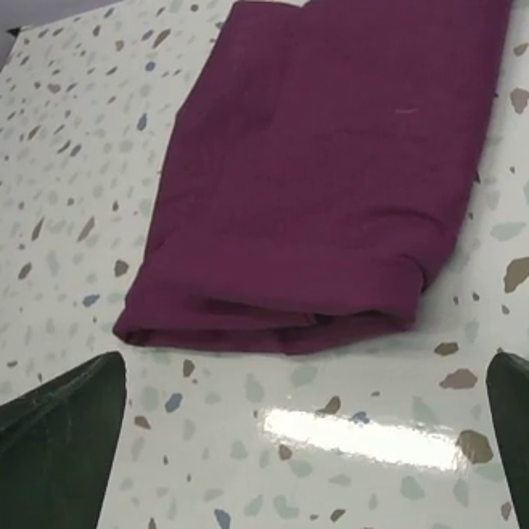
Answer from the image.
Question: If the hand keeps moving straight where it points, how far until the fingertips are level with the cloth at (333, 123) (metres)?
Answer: Around 0.283 m.

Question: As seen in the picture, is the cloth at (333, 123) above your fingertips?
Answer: Yes.

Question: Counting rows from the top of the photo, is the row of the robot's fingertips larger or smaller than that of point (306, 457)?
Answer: Smaller.

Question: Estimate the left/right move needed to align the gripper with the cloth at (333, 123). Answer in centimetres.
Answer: Right by 1.6 cm.

